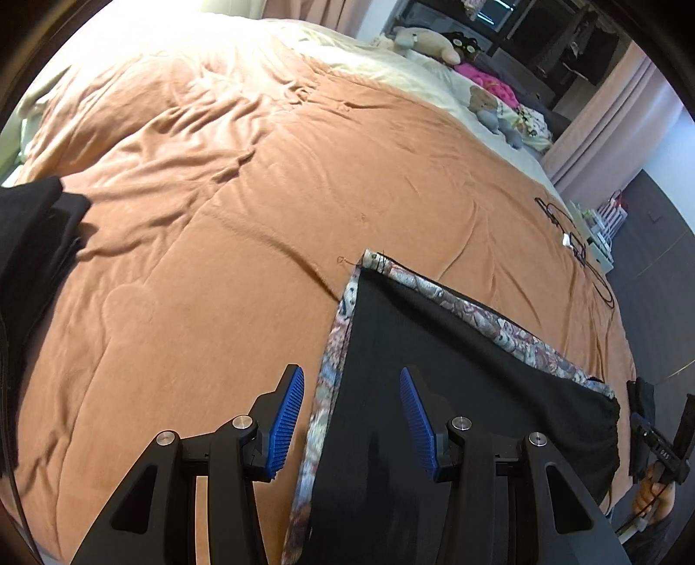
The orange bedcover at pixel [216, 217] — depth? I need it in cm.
23.4cm
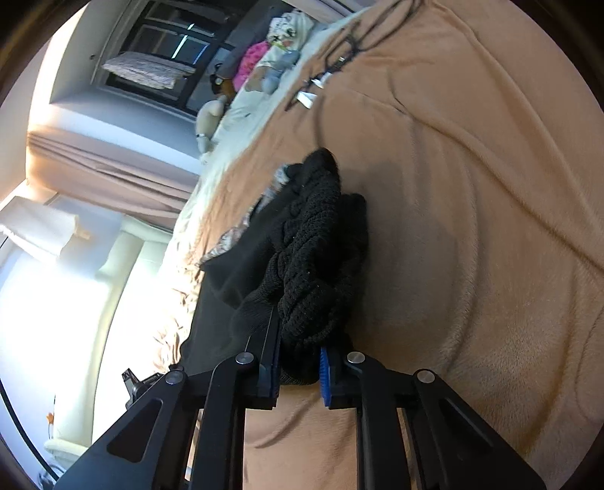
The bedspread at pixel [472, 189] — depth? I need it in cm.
10.0cm
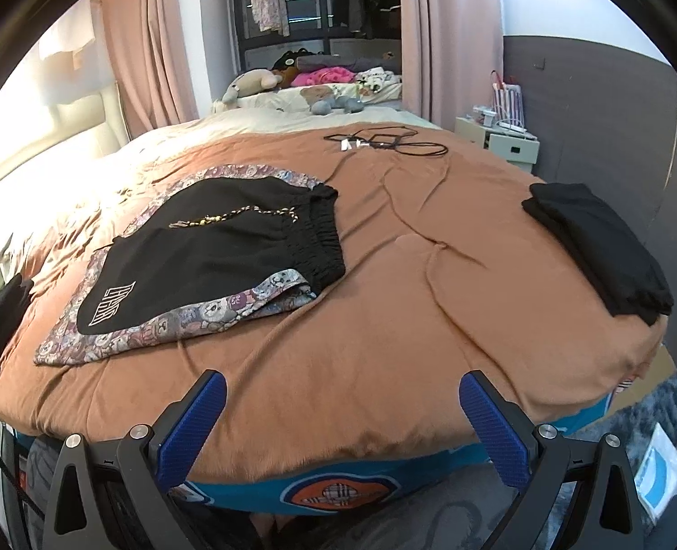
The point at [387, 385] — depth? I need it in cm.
22.7cm
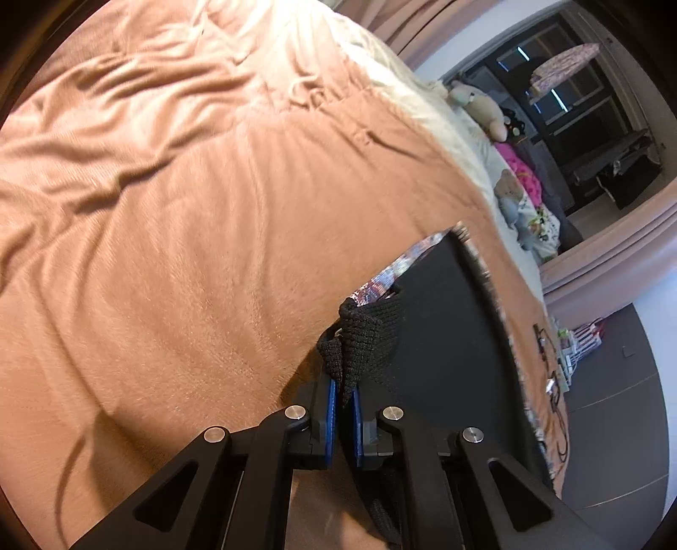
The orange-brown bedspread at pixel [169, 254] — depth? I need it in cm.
12.2cm
